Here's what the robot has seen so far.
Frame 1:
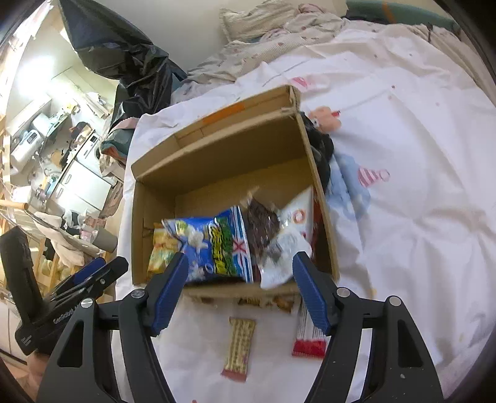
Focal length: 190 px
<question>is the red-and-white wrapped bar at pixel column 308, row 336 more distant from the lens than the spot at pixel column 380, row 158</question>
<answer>no</answer>
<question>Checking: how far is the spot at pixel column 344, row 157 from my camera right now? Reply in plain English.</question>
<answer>In this image, the depth of the spot at pixel column 344, row 157 is roughly 27.4 centimetres.</answer>
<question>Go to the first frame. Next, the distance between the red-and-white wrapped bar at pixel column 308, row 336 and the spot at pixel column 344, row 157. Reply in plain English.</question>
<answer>The vector from the red-and-white wrapped bar at pixel column 308, row 336 to the spot at pixel column 344, row 157 has a length of 26.8 centimetres.</answer>
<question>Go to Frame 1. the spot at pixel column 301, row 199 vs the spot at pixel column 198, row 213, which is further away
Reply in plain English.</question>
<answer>Between the spot at pixel column 301, row 199 and the spot at pixel column 198, row 213, the one lying at greater depth is the spot at pixel column 198, row 213.</answer>
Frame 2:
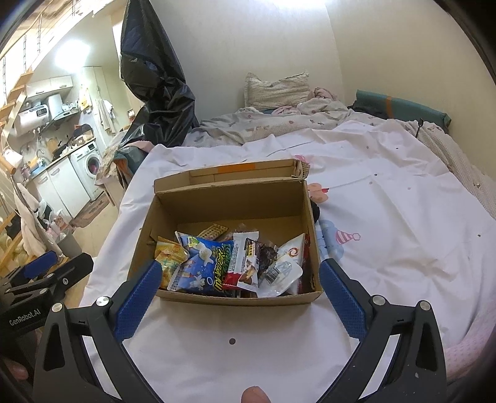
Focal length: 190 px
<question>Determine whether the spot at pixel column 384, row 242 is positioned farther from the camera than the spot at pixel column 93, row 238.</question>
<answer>no</answer>
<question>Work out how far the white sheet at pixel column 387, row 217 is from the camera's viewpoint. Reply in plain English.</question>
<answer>Looking through the camera, the white sheet at pixel column 387, row 217 is about 31.3 centimetres away.</answer>
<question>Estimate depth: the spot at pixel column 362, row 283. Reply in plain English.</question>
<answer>The spot at pixel column 362, row 283 appears at a camera distance of 24.4 centimetres.</answer>
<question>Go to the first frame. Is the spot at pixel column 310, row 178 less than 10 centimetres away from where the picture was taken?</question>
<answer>no</answer>
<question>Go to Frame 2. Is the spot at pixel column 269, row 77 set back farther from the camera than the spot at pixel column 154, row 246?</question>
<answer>yes</answer>
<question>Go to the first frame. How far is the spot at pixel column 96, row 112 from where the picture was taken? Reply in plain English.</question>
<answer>The camera sees the spot at pixel column 96, row 112 at a depth of 210.0 centimetres.</answer>
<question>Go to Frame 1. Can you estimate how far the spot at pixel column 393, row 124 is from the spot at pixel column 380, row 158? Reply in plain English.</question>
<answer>The actual distance between the spot at pixel column 380, row 158 and the spot at pixel column 393, row 124 is close to 8.3 centimetres.</answer>
